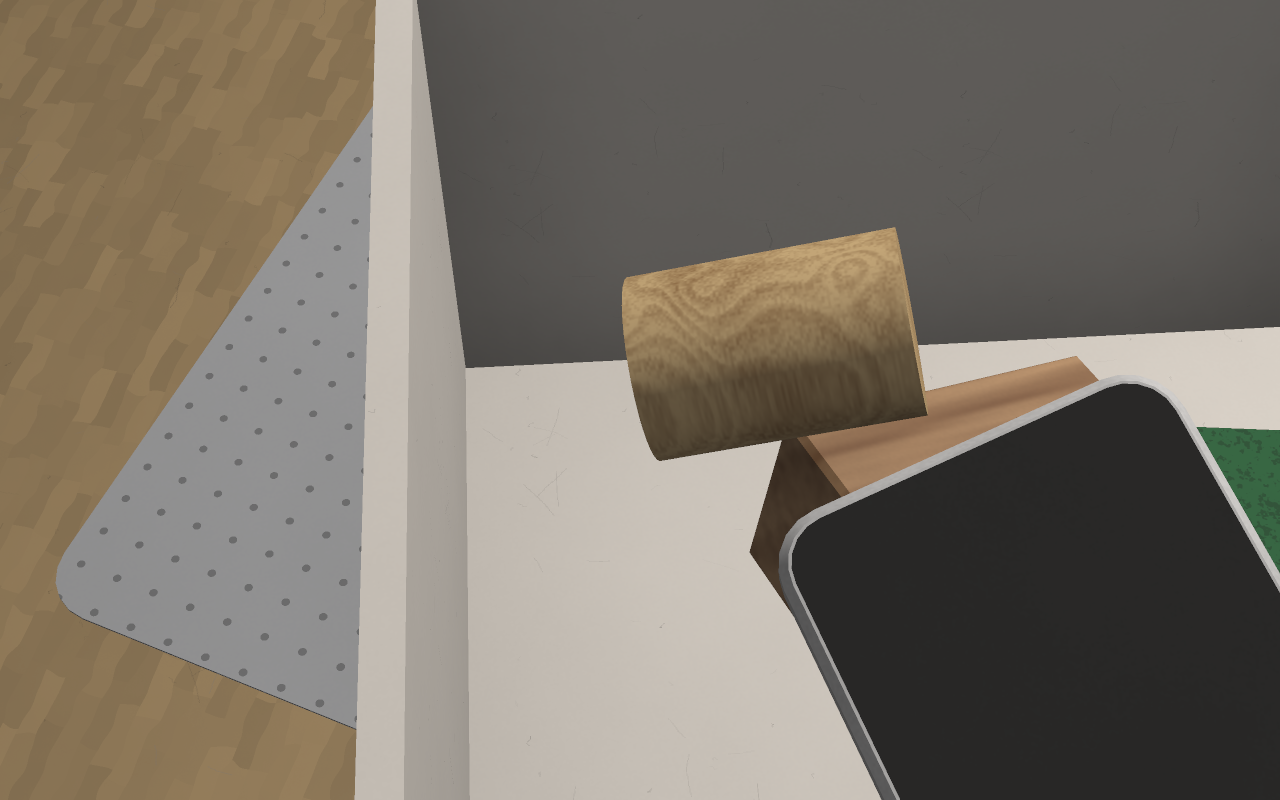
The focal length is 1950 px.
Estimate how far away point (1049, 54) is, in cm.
36.5
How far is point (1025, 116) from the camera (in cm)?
37.9
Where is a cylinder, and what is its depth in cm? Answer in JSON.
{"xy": [773, 346], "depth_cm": 30.7}
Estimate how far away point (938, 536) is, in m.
0.301
